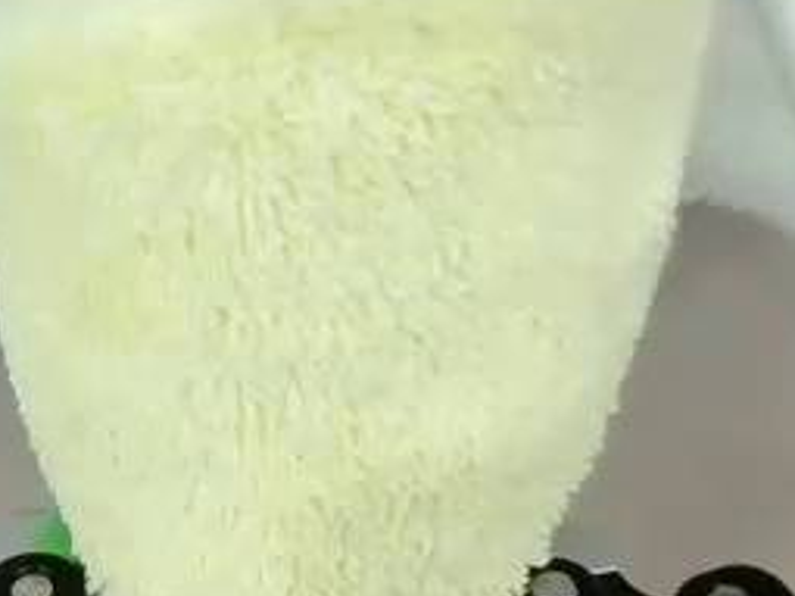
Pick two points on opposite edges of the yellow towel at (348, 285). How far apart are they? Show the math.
Actual span: about 6.4 cm
Edges: (5, 352), (675, 223)
Span in the image = sqrt((675 - 5)^2 + (352 - 223)^2) = 682 px
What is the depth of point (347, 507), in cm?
10.0
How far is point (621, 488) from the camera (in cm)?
41.6
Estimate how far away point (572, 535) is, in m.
0.416
